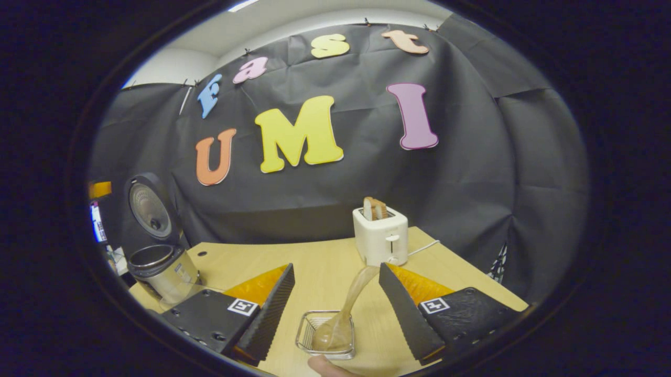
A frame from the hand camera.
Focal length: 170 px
How far does the camera sit from the spot at pixel column 233, row 244?
Options: 141 centimeters | 75 centimeters
Answer:
75 centimeters
For this image, determine the depth of the table at column 251, row 262.
Options: 167 centimeters | 290 centimeters | 55 centimeters | 96 centimeters
Answer:
55 centimeters
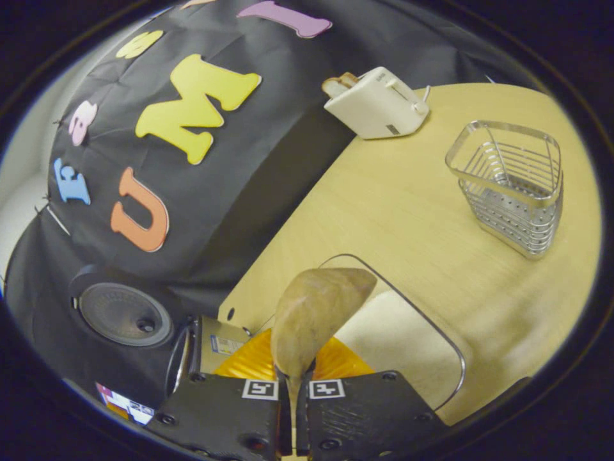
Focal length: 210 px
How far does the camera sit from the spot at pixel column 240, row 218?
Options: 37 centimeters | 21 centimeters | 67 centimeters
Answer:
67 centimeters
For this image, determine the depth of the spot at pixel column 344, row 393.
Options: 18 centimeters | 10 centimeters | 3 centimeters | 6 centimeters
Answer:
6 centimeters
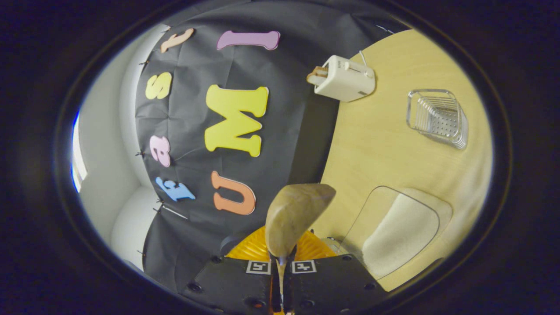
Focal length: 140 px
How far does the camera sit from the white appliance at column 343, row 78?
Options: 59 centimeters | 35 centimeters
Answer:
35 centimeters
For this image, determine the depth of the wooden spoon at column 294, row 216.
Options: 8 centimeters | 4 centimeters | 1 centimeter | 2 centimeters
Answer:
8 centimeters
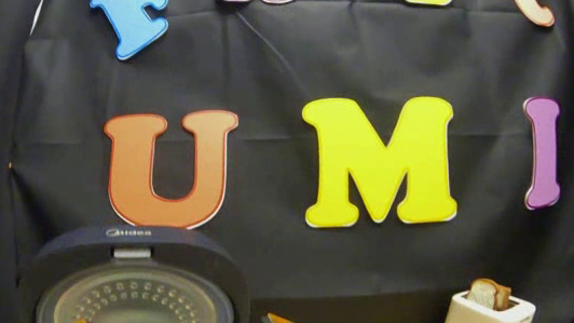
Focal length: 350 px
How far does the camera sit from the spot at pixel column 432, row 121?
Options: 67 centimeters | 36 centimeters
Answer:
67 centimeters
For this image, determine the depth of the spot at pixel column 434, row 128.
Options: 67 centimeters | 99 centimeters
Answer:
67 centimeters
